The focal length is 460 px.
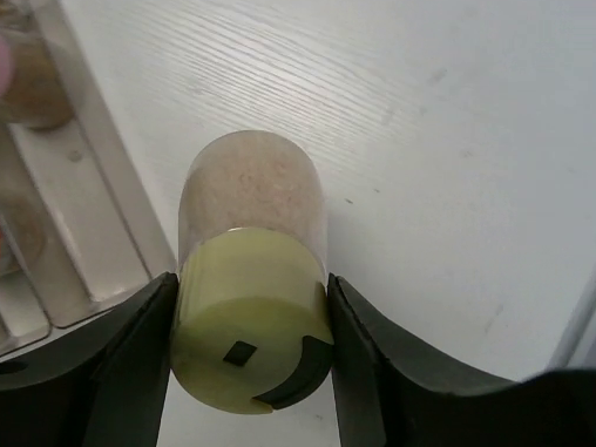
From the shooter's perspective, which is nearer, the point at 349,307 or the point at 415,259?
the point at 349,307

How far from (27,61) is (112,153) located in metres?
0.09

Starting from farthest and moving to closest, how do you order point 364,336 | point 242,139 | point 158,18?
1. point 158,18
2. point 242,139
3. point 364,336

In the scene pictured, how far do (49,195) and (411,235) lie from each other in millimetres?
282

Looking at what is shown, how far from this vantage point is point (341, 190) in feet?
1.14

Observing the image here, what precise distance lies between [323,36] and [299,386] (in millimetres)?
274

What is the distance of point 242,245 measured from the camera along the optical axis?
13.2 cm

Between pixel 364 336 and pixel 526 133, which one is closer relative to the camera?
pixel 364 336

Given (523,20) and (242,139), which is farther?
(523,20)

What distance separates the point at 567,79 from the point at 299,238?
0.29 metres

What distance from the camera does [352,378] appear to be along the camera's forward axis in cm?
10.9

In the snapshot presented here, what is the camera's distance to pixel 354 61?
338mm

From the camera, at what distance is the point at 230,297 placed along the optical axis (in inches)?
4.61

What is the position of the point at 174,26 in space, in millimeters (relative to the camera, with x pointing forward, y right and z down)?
(335, -91, -145)

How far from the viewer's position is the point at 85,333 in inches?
3.58

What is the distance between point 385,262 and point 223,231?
233 mm

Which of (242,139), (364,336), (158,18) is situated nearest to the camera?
(364,336)

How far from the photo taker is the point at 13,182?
1.141 ft

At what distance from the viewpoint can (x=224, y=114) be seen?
342 millimetres

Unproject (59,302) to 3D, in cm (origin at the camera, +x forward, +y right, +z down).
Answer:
(31.6, -17.0, 5.6)

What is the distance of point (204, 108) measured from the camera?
1.121 ft

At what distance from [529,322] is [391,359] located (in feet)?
1.07

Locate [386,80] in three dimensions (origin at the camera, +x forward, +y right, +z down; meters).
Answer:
(0.339, 0.064, -0.104)
